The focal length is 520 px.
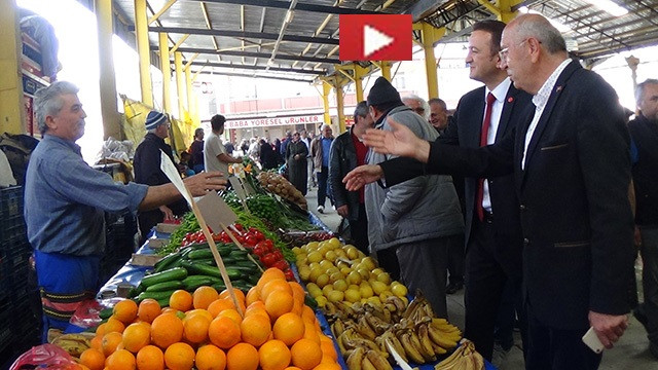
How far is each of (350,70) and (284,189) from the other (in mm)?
15420

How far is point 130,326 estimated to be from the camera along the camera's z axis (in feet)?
4.81

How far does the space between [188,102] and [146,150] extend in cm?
1825

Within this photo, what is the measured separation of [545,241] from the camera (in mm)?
1929

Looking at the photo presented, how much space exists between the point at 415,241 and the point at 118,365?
2161 millimetres

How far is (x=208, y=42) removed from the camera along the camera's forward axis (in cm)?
1827

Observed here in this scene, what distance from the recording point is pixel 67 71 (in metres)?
8.15

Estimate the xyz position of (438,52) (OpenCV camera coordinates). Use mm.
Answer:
(6318, -7623, 30125)

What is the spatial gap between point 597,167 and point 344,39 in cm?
390

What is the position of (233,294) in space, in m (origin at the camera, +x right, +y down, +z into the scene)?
(-0.28, 0.32, 1.54)

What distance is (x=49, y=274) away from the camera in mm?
2678

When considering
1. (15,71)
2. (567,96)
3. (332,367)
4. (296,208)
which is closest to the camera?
(332,367)

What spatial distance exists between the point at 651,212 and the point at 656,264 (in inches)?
14.3

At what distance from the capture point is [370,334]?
2.50m

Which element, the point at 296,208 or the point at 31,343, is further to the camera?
the point at 296,208

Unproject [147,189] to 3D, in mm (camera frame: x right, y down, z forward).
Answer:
(-926, 24, 2664)

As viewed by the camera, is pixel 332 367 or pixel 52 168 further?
pixel 52 168

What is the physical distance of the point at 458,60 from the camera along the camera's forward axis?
108 ft

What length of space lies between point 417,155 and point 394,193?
42.3 inches

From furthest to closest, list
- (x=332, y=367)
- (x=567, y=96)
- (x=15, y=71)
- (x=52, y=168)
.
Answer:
(x=15, y=71) > (x=52, y=168) > (x=567, y=96) > (x=332, y=367)

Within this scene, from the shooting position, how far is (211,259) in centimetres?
235

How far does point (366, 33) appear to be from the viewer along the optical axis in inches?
209

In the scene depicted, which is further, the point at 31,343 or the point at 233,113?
the point at 233,113
